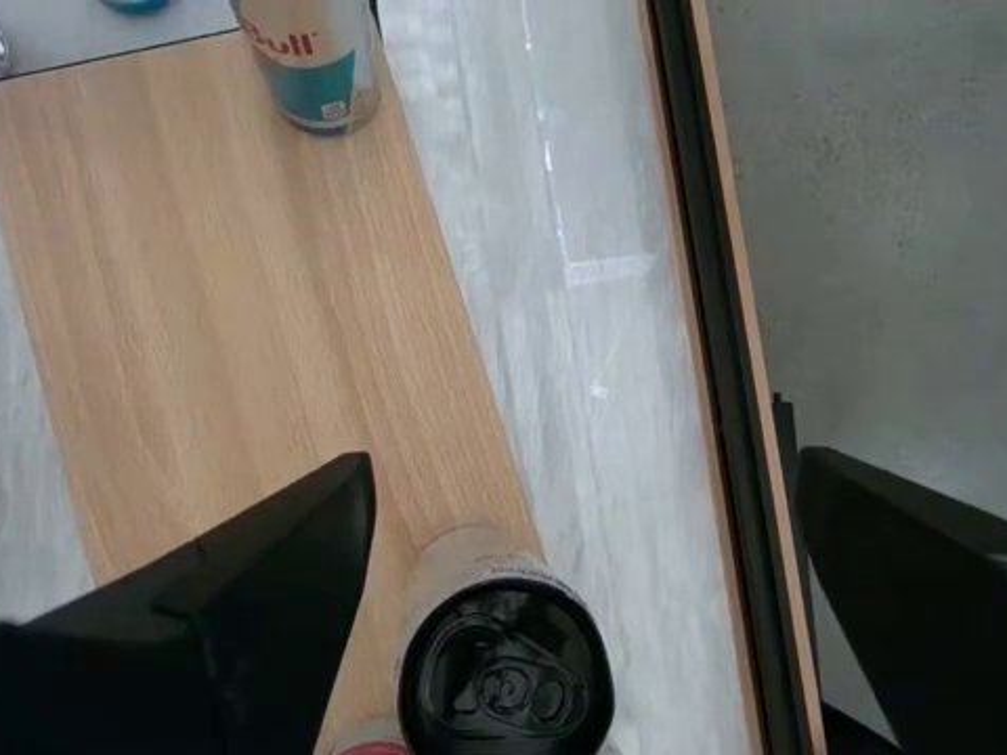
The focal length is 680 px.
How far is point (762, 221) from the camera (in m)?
1.318
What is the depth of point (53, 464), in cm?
34.6
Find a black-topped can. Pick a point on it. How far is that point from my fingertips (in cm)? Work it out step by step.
Where the fingertips would meet: at (582, 494), depth ≈ 10.9 cm
Black-topped can: at (502, 672), depth ≈ 16.3 cm
Forward = object depth − fingertip depth = 16.3 − 10.9 = 5.4 cm
Right of the fingertips ≈ -1.4 cm
Down from the fingertips ≈ 5.2 cm
Distance = √(forward² + right² + down²) = √(5.4² + (-1.4)² + 5.2²) = 7.6 cm
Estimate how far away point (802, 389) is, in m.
1.292
